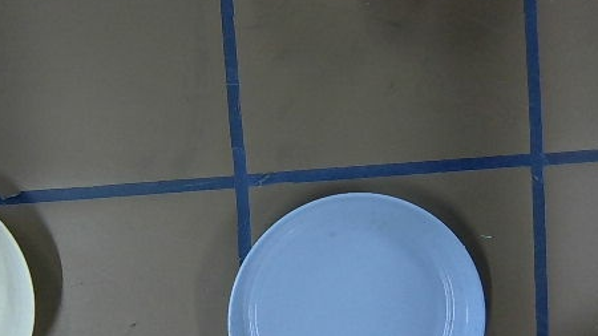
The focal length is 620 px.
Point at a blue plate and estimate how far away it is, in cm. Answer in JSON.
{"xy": [358, 316], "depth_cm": 49.9}
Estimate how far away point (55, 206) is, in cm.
49.1
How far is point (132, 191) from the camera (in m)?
0.491
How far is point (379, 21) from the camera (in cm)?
48.7
